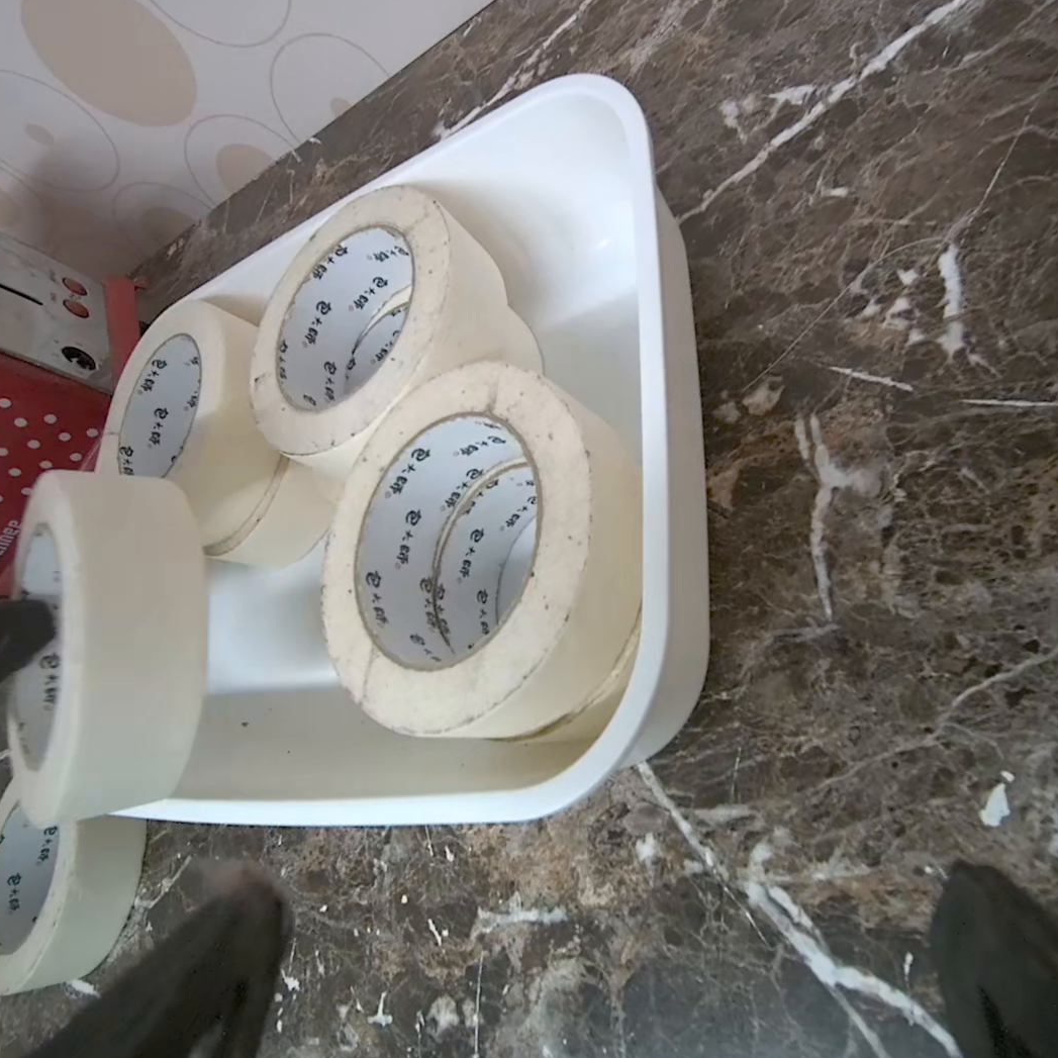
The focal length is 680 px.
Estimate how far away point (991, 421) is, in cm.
21.9
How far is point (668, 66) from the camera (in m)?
0.336
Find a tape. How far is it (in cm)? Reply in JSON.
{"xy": [104, 705], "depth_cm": 21.4}
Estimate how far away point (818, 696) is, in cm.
22.5
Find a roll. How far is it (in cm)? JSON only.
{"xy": [481, 554], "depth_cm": 28.3}
